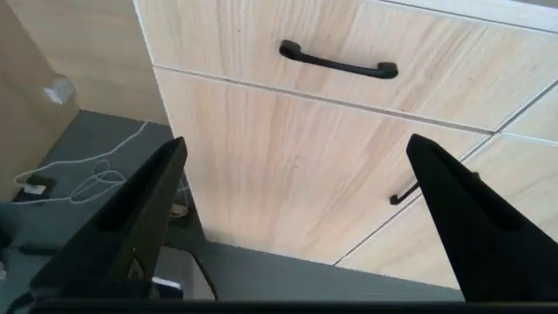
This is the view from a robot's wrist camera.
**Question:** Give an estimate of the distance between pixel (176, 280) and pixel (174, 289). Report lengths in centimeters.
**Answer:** 2.2 cm.

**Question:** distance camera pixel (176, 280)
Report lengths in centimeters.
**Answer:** 75.0 cm.

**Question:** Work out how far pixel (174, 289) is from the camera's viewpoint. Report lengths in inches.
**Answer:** 29.4 in.

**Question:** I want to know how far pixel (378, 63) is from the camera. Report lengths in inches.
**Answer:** 12.5 in.

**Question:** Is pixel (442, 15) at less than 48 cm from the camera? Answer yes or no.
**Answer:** Yes.

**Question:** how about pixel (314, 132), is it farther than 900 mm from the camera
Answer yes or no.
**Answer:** No.

